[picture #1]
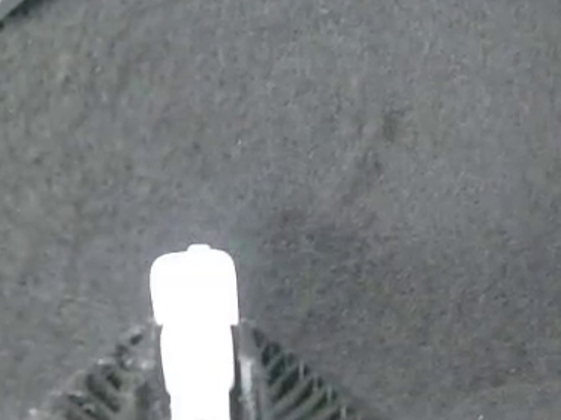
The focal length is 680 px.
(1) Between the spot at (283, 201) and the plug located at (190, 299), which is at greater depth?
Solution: the spot at (283, 201)
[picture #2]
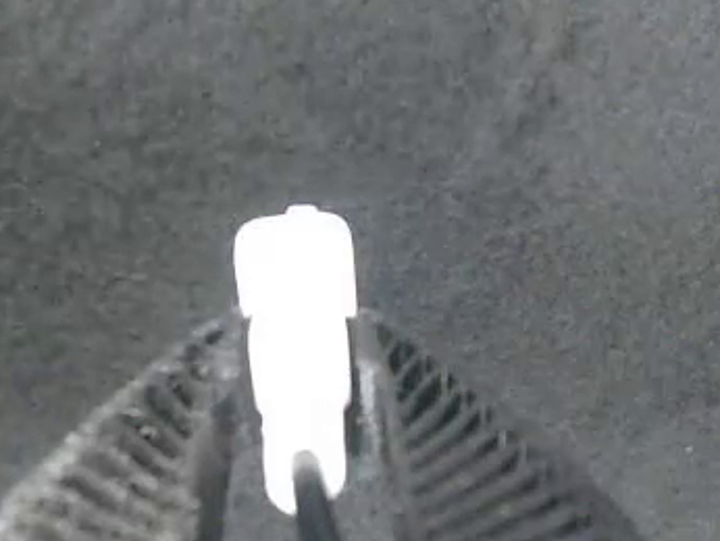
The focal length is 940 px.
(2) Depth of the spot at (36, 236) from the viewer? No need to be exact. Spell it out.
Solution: fifteen centimetres
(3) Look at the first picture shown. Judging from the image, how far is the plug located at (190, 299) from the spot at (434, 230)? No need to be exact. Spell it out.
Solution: six centimetres
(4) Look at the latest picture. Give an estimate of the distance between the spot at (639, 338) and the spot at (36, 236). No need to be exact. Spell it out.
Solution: ten centimetres
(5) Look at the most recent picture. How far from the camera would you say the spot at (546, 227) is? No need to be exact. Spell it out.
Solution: sixteen centimetres
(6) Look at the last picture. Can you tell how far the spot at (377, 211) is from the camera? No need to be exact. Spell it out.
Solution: fifteen centimetres
